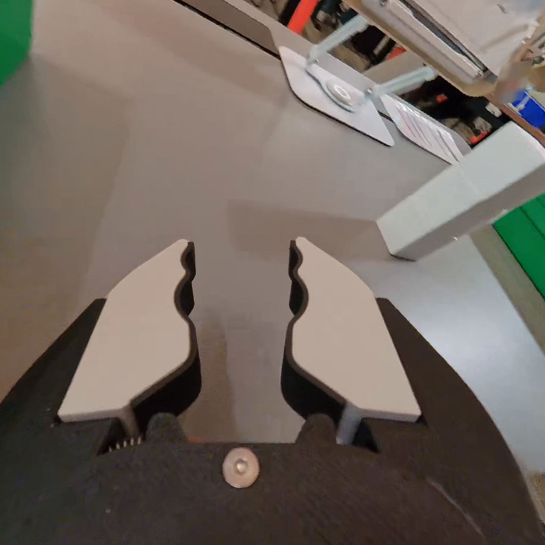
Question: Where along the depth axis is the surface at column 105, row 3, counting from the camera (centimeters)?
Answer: It's roughly 29.5 cm from the lens.

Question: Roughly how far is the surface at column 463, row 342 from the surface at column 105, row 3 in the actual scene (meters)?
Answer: approx 0.522 m

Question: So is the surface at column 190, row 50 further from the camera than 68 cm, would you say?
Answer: No

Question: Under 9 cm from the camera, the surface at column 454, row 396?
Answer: Yes

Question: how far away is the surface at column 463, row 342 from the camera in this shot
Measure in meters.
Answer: The surface at column 463, row 342 sits about 0.340 m away.

